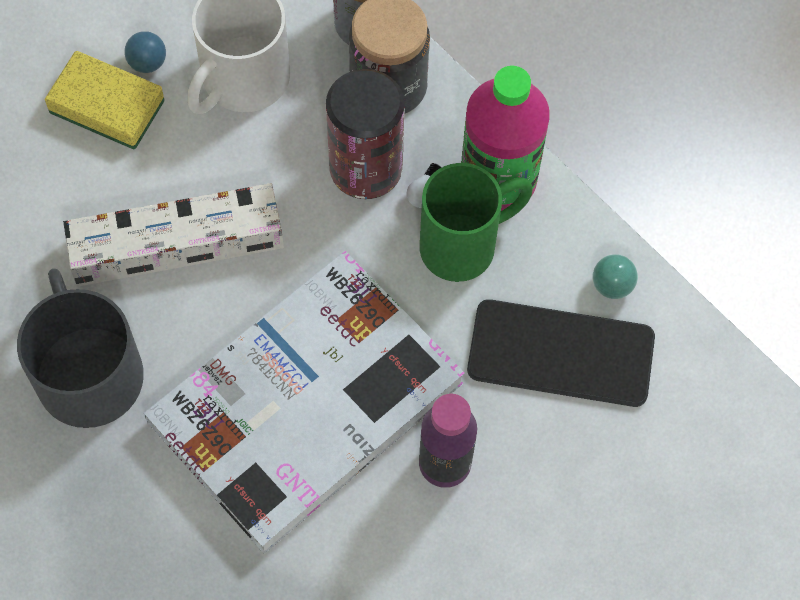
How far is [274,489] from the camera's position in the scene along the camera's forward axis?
136.7 centimetres

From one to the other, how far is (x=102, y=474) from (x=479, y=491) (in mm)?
314

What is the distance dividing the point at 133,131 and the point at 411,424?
1.198 ft

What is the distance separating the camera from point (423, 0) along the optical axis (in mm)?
2639

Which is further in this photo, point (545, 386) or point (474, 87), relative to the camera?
point (474, 87)

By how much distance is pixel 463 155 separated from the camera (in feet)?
4.79

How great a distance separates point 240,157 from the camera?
4.972 ft

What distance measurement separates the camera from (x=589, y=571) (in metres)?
1.37

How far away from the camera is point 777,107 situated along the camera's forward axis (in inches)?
101.26

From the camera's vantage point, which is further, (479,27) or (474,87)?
(479,27)

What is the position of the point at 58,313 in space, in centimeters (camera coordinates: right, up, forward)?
(-28.5, -1.1, 139.9)

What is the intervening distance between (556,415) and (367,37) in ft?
1.19

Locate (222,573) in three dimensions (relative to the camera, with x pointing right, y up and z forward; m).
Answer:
(-0.145, -0.223, 1.366)

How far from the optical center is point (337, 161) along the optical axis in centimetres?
145.2

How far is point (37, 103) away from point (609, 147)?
1.20 metres

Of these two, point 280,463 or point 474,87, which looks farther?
point 474,87

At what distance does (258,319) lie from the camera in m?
1.45
